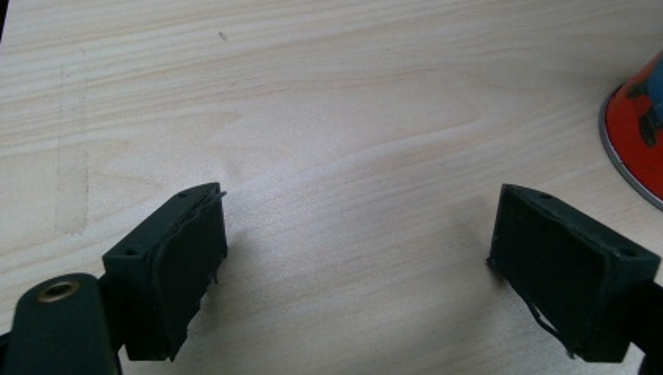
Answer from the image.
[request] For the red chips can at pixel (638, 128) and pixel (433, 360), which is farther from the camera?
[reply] The red chips can at pixel (638, 128).
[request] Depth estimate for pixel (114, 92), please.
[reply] 5.2 inches.
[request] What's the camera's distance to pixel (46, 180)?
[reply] 4.5 inches.
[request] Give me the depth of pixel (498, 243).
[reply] 3.5 inches.
